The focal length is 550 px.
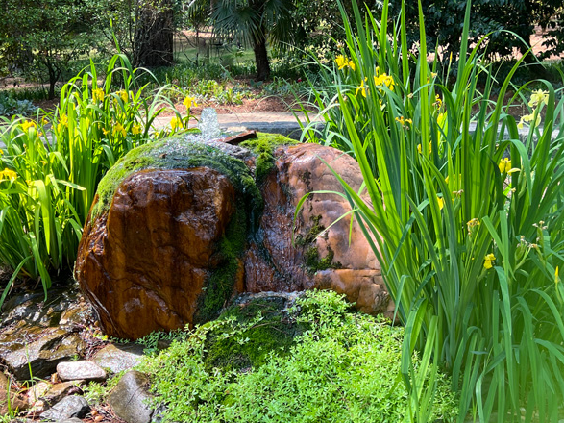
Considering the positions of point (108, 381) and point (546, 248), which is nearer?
point (546, 248)

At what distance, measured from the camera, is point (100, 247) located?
10.2ft

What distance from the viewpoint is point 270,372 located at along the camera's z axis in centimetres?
244

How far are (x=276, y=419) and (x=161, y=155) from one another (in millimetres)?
1697

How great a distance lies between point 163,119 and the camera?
908 centimetres

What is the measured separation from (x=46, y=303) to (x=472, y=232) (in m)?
2.85

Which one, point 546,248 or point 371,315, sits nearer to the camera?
point 546,248

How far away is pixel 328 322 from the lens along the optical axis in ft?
8.65

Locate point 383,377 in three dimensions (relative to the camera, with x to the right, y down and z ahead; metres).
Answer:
(0.42, 0.68, 2.25)

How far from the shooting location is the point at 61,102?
3.89m

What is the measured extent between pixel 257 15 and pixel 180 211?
9.49 m

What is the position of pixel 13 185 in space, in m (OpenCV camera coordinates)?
(-1.76, -0.17, 3.63)

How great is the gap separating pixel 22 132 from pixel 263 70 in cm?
895

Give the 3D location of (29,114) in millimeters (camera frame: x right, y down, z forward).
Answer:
(-4530, -1731, 9884)

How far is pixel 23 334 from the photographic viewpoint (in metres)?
3.35

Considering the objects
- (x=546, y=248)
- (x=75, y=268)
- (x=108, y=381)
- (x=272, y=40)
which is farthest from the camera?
(x=272, y=40)

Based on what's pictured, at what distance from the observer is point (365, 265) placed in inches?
110

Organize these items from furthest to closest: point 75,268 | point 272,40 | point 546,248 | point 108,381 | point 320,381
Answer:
point 272,40
point 75,268
point 108,381
point 320,381
point 546,248

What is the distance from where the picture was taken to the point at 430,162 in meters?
1.77

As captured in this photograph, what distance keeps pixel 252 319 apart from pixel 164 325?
62 cm

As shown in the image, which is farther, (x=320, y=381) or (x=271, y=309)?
(x=271, y=309)

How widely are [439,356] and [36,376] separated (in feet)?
7.08

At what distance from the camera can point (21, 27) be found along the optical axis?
10680mm
